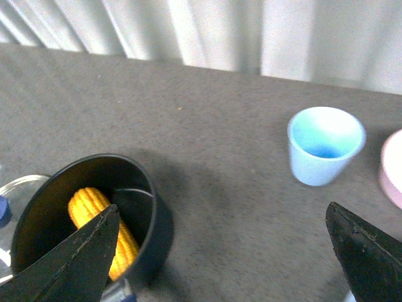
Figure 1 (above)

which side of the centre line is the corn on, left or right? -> left
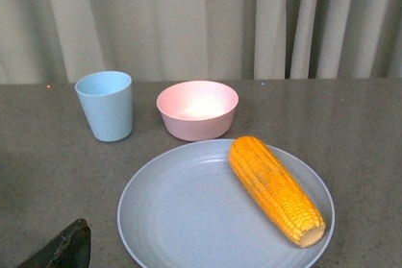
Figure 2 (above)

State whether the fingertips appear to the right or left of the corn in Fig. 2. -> left
